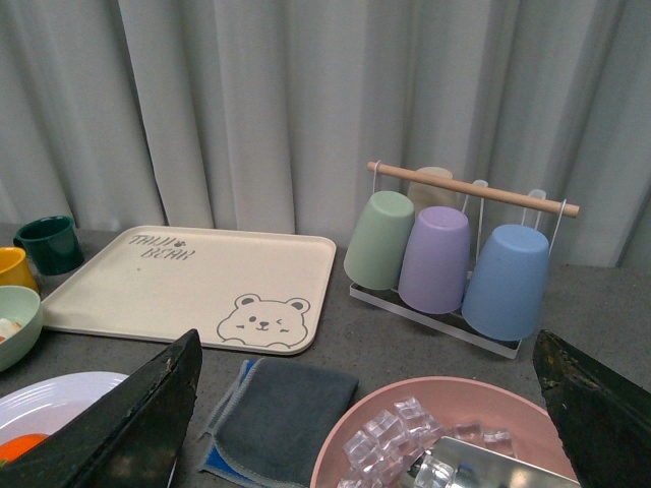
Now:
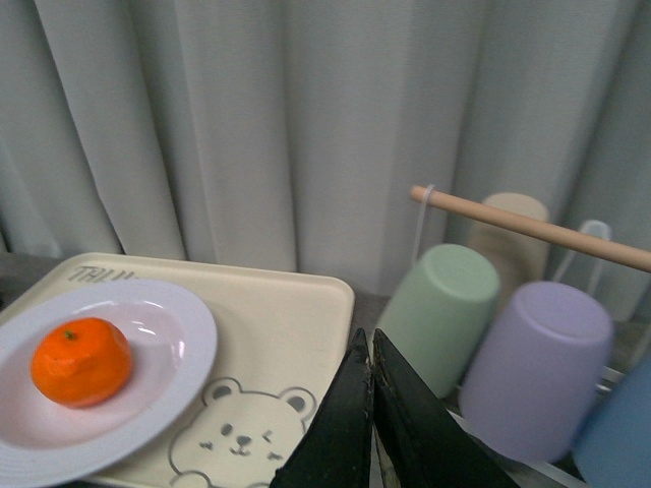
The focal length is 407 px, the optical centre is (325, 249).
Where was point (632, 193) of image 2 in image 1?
[520, 168]
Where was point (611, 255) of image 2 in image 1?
[476, 191]
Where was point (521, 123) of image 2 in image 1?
[441, 122]
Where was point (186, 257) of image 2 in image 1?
[214, 227]
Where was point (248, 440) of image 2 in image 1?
[267, 323]
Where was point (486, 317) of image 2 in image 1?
[406, 227]
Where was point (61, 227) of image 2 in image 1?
[122, 205]
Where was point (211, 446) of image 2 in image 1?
[243, 327]
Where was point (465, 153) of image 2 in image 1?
[409, 144]
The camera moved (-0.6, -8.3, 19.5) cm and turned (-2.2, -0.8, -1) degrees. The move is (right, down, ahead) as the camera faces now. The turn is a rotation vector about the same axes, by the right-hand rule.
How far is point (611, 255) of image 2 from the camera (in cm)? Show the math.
Match in image 1: (476, 191)
Lens distortion: small
Without the rotation = (476, 191) rotated by (2.2, 0.8, 1) degrees = (485, 177)
Parallax in x = 485 - 611 = -126 px
Pixels from centre = 485 - 325 = 160 px
Depth = (focal length · move right - pixels from centre · move ahead) / parallax = (407 · (-0.6) - 160 · 19.5) / (-126) = (-244.2 - 3120) / (-126) = -3364.2 / (-126) = 26.7 cm
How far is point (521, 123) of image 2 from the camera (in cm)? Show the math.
Match in image 1: (441, 122)
Lens distortion: small
Without the rotation = (441, 122) rotated by (2.2, 0.8, 1) degrees = (451, 106)
Parallax in x = 451 - 521 = -70 px
Pixels from centre = 451 - 325 = 126 px
Depth = (focal length · move right - pixels from centre · move ahead) / parallax = (407 · (-0.6) - 126 · 19.5) / (-70) = (-244.2 - 2457) / (-70) = -2701.2 / (-70) = 38.6 cm
